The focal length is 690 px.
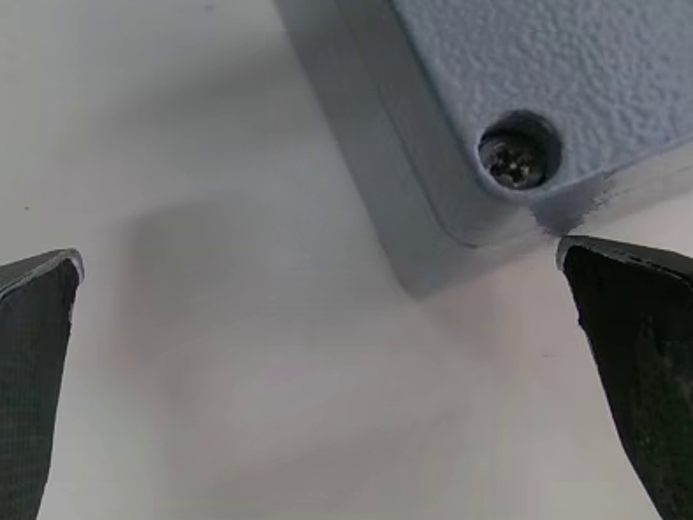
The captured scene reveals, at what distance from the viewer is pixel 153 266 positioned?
0.13 meters

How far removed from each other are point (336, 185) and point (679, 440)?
0.240ft

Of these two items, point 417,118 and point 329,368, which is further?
point 329,368

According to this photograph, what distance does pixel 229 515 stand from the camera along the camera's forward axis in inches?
4.61

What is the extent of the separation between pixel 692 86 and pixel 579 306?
0.03 m

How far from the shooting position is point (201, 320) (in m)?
0.12

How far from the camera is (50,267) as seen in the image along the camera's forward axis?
90 millimetres

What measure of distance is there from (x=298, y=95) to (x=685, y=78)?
0.249 ft

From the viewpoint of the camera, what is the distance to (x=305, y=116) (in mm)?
137

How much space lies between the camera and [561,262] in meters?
0.10

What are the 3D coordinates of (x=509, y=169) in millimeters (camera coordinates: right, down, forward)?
(18, -10, 78)

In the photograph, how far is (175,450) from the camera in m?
0.12

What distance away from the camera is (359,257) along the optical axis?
0.424ft

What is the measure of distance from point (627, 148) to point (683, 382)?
26 mm

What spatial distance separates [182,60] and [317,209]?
0.04 m

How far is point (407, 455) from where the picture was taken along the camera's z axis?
4.75 inches

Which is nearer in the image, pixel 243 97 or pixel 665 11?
pixel 665 11

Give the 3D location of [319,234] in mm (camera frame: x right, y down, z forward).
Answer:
(-5, -5, 131)

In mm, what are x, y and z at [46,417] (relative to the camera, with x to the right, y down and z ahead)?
(-38, 20, 85)

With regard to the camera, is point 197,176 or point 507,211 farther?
point 197,176

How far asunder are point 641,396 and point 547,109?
0.04 m
